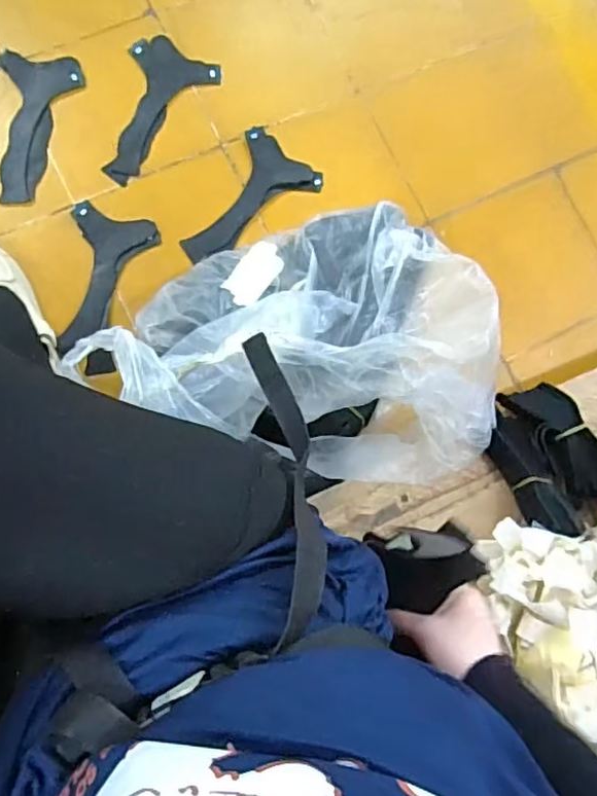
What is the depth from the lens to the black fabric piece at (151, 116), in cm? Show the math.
Opposite edges: (213, 63), (110, 179)
True size across the view ≈ 19.3 cm
Apparent size = √((213 - 110)² + (179 - 63)²) = 155 px
Focal length ≈ 620 px
Depth = focal length × true size / apparent size = 620 × 19.3 / 155 = 77.2 cm
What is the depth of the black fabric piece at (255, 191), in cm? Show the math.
Opposite edges: (184, 253), (313, 168)
True size across the view ≈ 19.1 cm
Apparent size = √((313 - 184)² + (253 - 168)²) = 154 px
Depth = focal length × true size / apparent size = 620 × 19.1 / 154 = 76.9 cm
